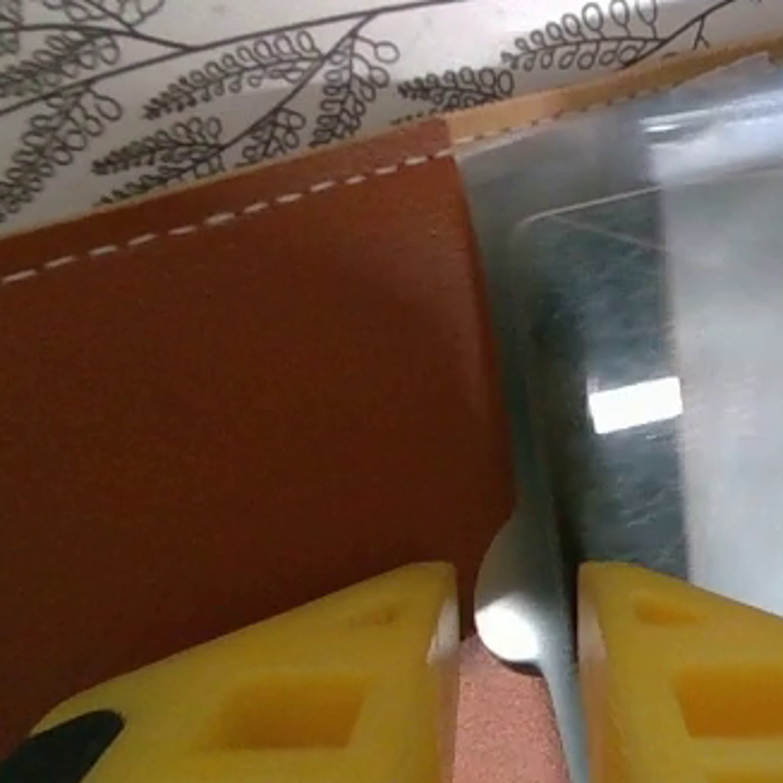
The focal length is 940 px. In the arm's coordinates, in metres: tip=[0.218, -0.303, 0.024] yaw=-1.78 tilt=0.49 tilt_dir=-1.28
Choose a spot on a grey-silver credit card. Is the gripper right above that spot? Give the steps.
Grey-silver credit card: at (614, 408)
Going straight down, the gripper lands at: (514, 598)
Gap right in the image ≈ 0.010 m
Gap up in the image ≈ 0.019 m
Image right, in the arm's axes = (cos(yaw), sin(yaw)) = (cos(-1.78), sin(-1.78)) = (-0.208, -0.978)
Image up, in the arm's axes = (-sin(yaw), cos(yaw)) = (0.978, -0.208)
Move = gap right · image right + gap up · image up = 0.010 · (-0.208, -0.978) + 0.019 · (0.978, -0.208) = (0.017, -0.014) m
Target = tip + move = (0.218, -0.303) + (0.017, -0.014) = (0.235, -0.317) m
Distance to move = √(0.017² + (-0.014)²) = 0.022 m
Lined up (within 0.02 m)? 0.022 ≥ 0.02, so no
